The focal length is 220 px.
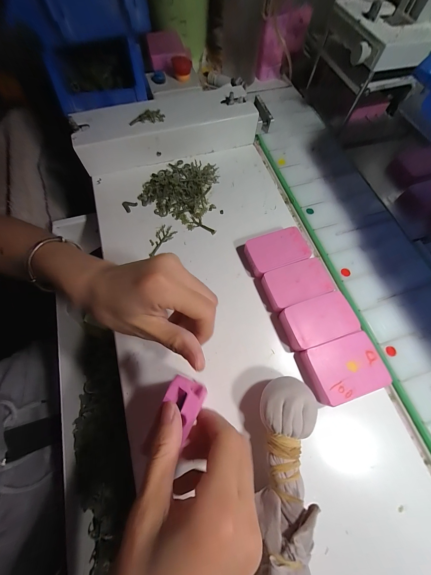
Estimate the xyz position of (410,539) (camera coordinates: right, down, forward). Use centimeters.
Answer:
(46.2, 59.6, 52.4)

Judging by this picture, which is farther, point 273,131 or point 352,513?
point 352,513

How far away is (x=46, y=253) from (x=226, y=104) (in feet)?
1.03

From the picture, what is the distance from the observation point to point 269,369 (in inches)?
9.07

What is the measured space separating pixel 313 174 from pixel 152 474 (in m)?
0.38

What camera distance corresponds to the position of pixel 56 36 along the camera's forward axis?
1.045 feet

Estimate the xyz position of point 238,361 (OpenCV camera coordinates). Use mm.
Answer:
(24, 78, 232)

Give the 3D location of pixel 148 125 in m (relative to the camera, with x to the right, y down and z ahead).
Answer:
(-0.091, -0.220, 0.300)

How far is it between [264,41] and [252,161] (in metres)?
0.23

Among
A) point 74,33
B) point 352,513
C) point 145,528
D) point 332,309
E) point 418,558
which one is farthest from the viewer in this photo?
point 352,513

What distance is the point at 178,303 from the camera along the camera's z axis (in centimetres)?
14.5

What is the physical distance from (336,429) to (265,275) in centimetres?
72.3

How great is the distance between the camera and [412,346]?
235 mm

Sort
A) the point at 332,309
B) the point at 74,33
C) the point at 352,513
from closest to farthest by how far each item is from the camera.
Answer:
the point at 332,309
the point at 74,33
the point at 352,513

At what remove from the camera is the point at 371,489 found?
60.3 centimetres

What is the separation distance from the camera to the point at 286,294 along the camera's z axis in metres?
0.24

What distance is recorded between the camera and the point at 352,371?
0.21m

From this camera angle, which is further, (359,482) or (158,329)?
(359,482)

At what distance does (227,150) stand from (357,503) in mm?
920

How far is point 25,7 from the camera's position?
11.52 inches

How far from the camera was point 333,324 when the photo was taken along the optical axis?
0.752 feet

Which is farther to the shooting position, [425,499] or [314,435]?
[314,435]

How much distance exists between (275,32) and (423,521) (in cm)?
106.9
